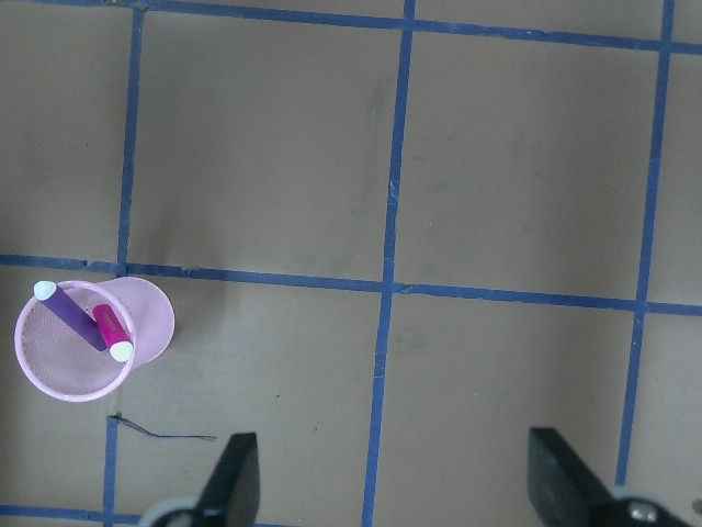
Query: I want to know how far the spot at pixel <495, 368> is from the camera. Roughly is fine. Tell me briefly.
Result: It's roughly 480 millimetres from the lens.
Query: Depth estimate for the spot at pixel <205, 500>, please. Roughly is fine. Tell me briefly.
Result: Looks like 113 millimetres.
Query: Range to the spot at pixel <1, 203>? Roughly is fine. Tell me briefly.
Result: 468 millimetres, roughly.
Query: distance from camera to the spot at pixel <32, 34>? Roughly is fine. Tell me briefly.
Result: Somewhere near 460 millimetres.
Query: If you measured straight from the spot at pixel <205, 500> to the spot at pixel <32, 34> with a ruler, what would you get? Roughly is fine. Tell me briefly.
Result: My estimate is 505 millimetres.
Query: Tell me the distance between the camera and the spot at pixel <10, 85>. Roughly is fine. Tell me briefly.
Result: 462 millimetres from the camera.
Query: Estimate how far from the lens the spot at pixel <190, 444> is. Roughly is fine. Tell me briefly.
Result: It's about 481 millimetres away.
